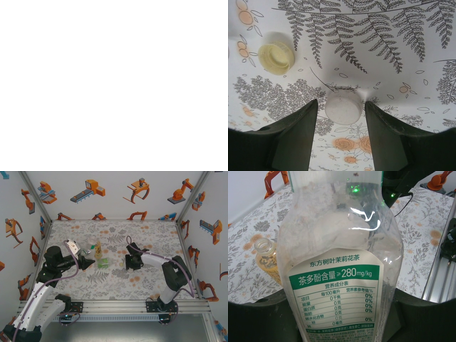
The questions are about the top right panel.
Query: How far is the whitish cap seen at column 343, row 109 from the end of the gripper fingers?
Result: 0.7 centimeters
